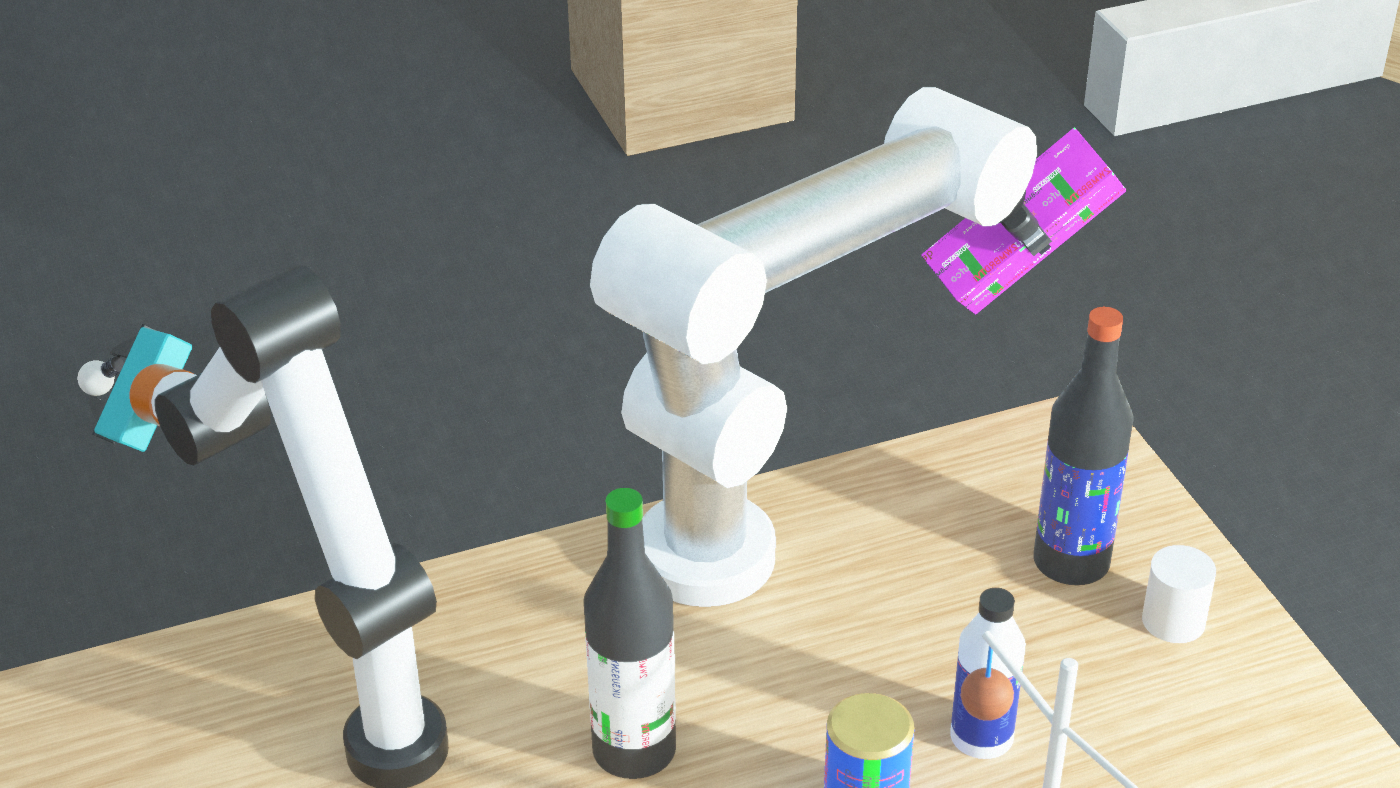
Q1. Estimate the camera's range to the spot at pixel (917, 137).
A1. About 2.06 m.

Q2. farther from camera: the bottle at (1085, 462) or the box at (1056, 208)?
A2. The box.

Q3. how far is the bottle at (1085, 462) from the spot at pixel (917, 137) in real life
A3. About 0.35 m.

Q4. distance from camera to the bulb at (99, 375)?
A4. About 2.09 m.

